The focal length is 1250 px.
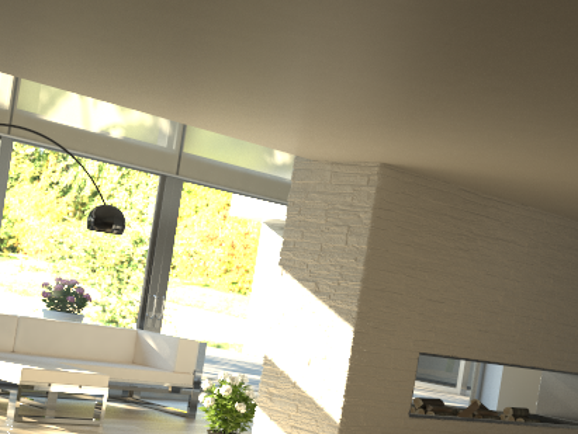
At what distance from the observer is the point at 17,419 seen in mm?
8177

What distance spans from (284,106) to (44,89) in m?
5.05

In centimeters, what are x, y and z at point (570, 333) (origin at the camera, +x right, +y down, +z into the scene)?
(201, 84, 904)

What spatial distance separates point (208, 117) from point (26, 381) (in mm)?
2680

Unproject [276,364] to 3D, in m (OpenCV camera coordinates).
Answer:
(-0.08, 0.91, 7.68)

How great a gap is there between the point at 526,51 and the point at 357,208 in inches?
134

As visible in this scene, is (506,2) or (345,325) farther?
(345,325)

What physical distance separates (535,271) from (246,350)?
4470mm

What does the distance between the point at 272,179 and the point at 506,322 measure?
14.7ft

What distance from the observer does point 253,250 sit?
12.5m

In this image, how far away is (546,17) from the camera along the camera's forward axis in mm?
3640

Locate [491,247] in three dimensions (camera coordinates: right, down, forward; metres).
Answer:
(1.32, 0.21, 8.24)

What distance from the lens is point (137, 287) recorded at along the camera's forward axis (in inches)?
448

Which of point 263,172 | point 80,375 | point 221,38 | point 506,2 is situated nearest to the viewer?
point 506,2

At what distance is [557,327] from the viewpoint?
8.91m

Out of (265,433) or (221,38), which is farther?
(265,433)

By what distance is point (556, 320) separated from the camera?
8890 mm

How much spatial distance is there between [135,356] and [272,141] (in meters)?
3.86

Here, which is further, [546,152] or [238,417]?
[238,417]

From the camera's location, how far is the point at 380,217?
7403 millimetres

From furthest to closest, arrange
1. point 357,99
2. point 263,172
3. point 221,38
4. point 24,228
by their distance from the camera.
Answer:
point 263,172
point 24,228
point 357,99
point 221,38

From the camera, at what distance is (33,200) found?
10.5 metres

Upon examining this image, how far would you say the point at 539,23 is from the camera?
3712 millimetres
